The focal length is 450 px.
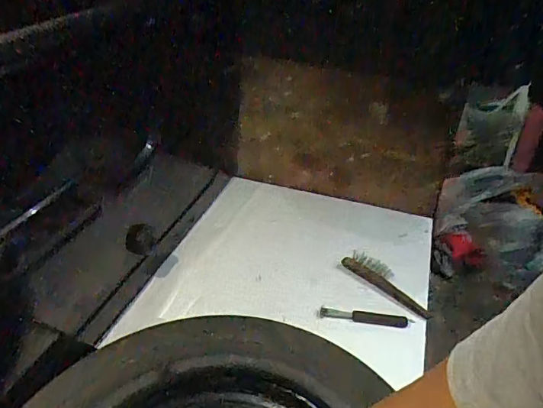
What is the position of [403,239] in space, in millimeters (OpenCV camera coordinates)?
(311, 84, 1054)

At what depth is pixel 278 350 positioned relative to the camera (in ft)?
1.953

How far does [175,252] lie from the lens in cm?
92.9

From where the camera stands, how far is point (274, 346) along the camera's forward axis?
0.600 metres

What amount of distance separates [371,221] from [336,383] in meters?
0.555

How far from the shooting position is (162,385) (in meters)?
0.568

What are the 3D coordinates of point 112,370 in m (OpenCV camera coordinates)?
(-0.201, 0.210, 0.563)

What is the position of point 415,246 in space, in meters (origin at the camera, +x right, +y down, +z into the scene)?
(0.342, 0.101, 1.060)

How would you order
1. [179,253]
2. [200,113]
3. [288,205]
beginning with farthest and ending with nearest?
1. [288,205]
2. [179,253]
3. [200,113]

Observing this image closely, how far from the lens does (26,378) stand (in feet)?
2.149

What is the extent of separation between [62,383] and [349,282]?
559 millimetres

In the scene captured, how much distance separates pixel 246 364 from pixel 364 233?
554 millimetres

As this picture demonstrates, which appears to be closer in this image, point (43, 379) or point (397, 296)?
point (43, 379)

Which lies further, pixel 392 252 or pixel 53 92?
pixel 392 252

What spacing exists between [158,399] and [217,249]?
43.3 centimetres

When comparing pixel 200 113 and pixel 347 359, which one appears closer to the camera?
pixel 347 359

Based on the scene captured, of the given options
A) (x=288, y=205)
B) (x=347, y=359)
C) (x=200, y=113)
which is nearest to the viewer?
(x=347, y=359)

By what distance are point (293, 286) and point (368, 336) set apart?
0.173 m

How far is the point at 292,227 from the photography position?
40.54 inches

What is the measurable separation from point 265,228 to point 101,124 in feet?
1.369

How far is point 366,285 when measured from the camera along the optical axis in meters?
0.911

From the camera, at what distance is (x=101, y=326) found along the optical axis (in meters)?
0.777

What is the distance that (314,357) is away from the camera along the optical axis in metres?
0.584
